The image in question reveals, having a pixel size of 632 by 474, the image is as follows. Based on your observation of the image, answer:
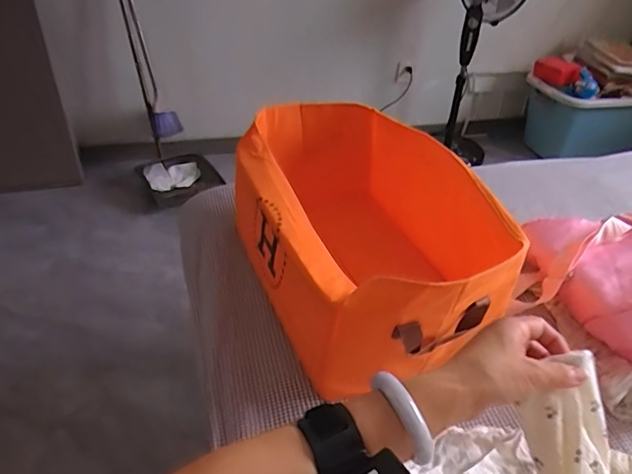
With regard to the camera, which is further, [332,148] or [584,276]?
[332,148]

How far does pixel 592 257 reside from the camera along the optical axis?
73.4 cm

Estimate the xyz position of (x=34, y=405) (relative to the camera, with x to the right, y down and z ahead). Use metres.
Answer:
(-0.596, 0.357, 1.086)

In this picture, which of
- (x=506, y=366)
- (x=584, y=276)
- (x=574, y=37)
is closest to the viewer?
(x=506, y=366)

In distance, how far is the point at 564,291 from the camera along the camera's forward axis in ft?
2.352

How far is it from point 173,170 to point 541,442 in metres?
1.559

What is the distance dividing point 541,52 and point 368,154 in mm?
1738

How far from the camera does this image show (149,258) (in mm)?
1523

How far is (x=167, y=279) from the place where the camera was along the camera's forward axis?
1444 mm

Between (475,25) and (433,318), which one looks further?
(475,25)

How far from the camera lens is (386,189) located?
2.893 ft

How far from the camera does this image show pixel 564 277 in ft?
2.346

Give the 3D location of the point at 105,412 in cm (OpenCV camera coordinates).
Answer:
(-46.4, 38.6, 112.4)

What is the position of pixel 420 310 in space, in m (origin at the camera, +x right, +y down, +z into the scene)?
(0.113, 0.080, 0.540)

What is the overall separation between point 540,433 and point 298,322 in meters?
0.348

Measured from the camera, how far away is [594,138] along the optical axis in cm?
202.5

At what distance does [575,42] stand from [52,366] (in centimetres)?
230.0

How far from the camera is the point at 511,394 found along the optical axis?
14.91 inches

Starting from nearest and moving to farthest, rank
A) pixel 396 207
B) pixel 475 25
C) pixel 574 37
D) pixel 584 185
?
pixel 396 207
pixel 584 185
pixel 475 25
pixel 574 37

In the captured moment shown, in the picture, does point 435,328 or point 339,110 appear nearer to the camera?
point 435,328

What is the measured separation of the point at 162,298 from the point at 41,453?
0.464 m

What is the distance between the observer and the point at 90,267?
1.476 m

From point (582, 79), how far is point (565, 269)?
1573 millimetres
